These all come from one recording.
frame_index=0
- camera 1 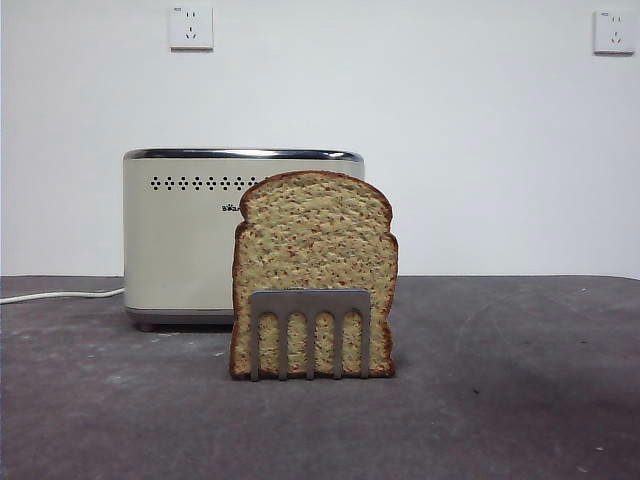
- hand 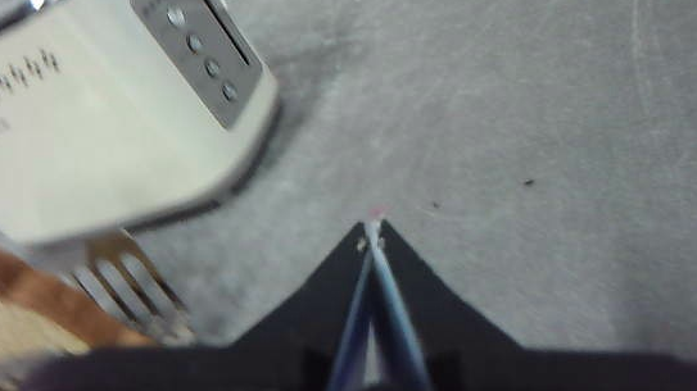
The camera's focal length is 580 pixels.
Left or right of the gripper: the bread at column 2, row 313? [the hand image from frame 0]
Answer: Left
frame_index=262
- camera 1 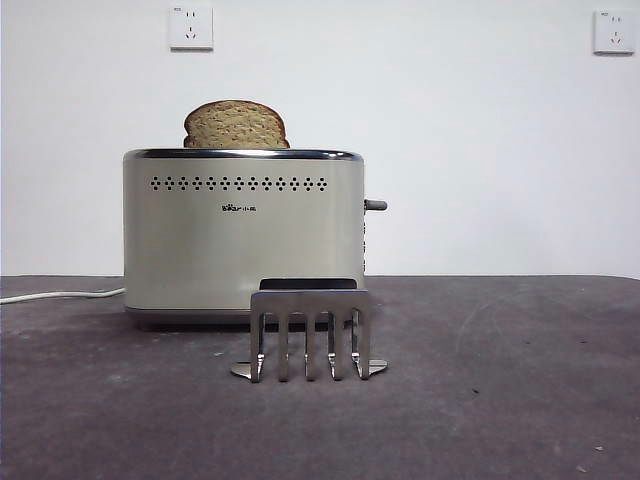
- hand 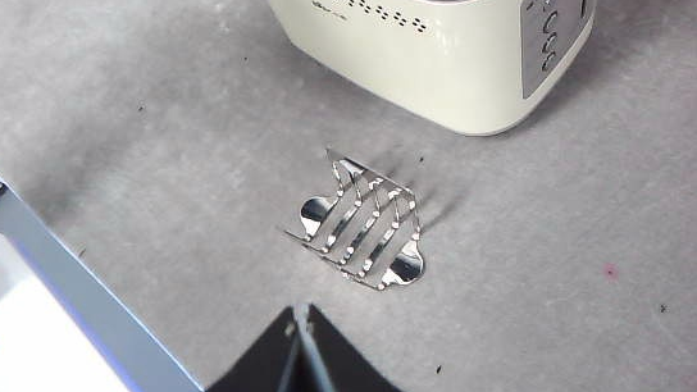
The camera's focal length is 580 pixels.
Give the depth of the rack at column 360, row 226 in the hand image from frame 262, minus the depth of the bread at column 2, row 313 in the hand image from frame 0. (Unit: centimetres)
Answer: 20.9 cm
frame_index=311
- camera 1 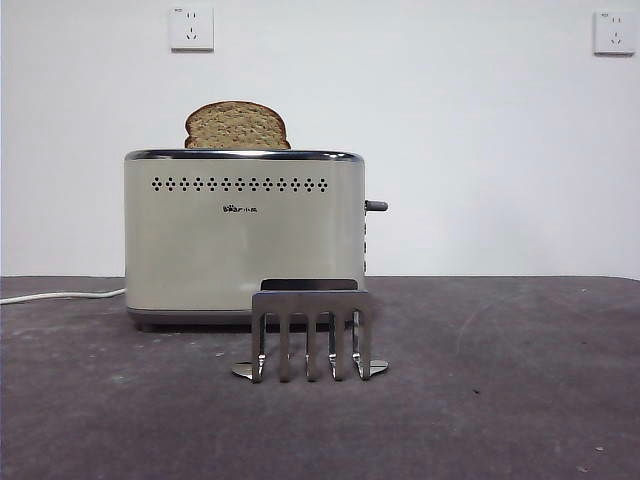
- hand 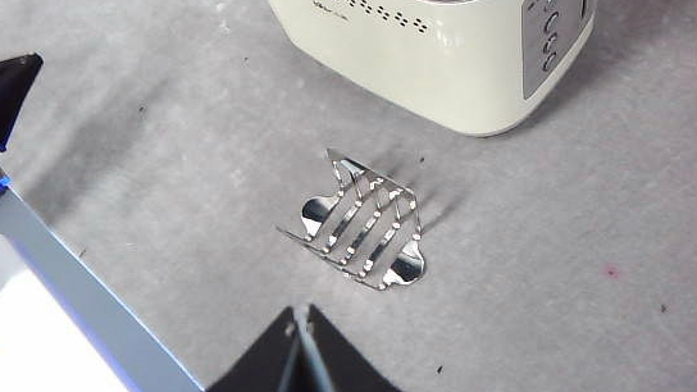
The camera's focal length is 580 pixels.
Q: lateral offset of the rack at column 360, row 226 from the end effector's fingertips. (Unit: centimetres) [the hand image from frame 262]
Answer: Right: 4.8 cm
